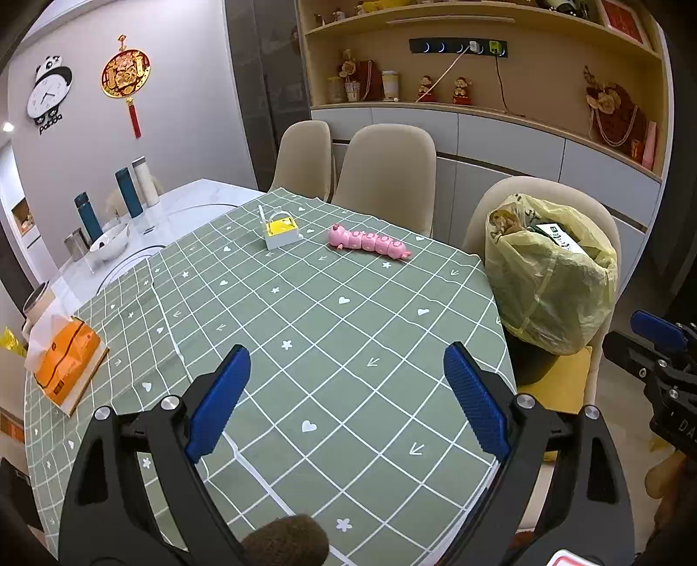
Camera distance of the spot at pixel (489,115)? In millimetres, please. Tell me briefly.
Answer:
726 mm.
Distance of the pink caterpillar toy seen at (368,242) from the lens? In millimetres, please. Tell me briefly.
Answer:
Roughly 439 mm from the viewpoint.
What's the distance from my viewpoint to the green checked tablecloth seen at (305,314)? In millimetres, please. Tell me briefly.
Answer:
Close to 355 mm.
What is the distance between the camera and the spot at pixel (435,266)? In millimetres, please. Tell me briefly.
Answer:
The depth is 407 mm.
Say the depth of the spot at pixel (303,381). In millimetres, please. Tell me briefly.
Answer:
I'd estimate 277 mm.
